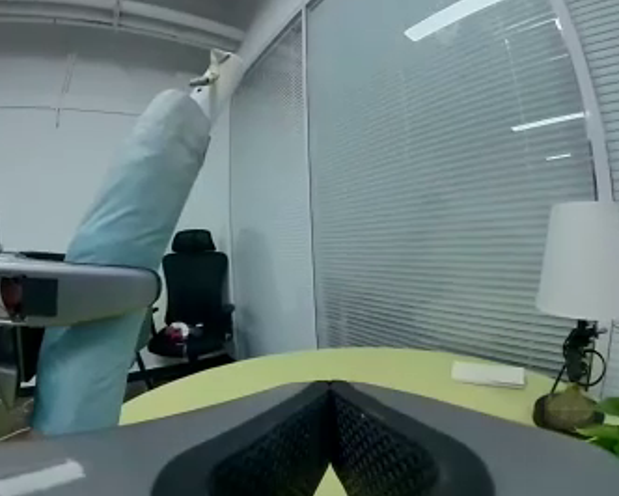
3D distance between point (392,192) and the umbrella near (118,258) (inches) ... 35.2
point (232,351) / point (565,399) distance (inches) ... 90.7
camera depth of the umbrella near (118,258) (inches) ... 6.3
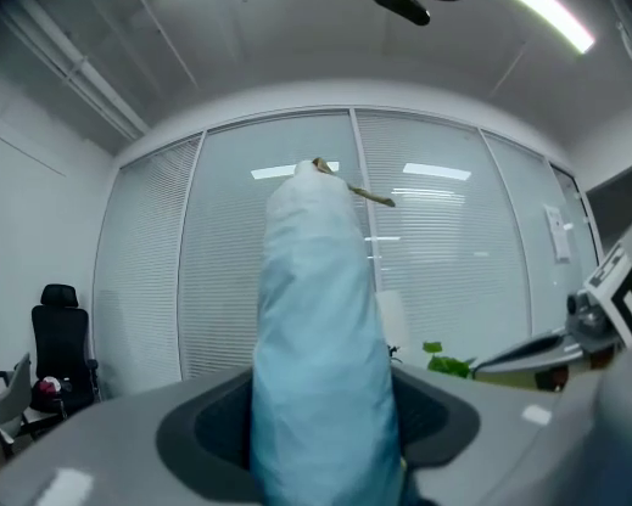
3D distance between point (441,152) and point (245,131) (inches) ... 53.7
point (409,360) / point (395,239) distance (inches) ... 24.2
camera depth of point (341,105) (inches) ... 45.9
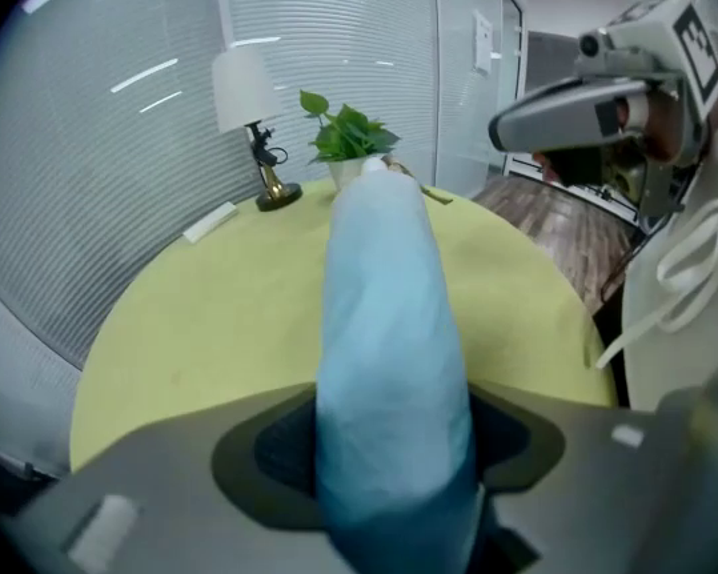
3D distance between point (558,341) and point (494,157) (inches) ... 126.7
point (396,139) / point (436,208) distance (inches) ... 6.8
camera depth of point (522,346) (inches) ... 6.3
